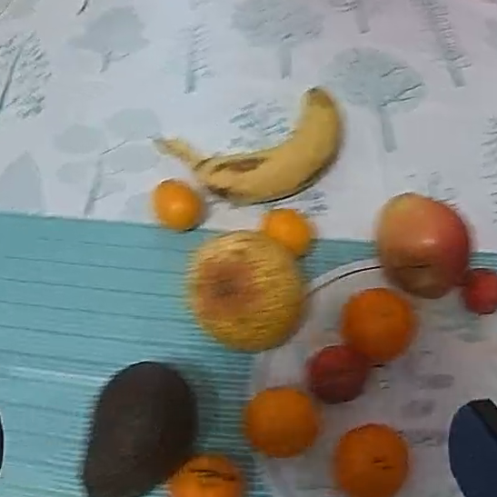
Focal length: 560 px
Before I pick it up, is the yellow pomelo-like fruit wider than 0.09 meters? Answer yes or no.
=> No.
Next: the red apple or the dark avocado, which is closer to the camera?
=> The dark avocado.
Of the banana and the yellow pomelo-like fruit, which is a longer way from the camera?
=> The banana.
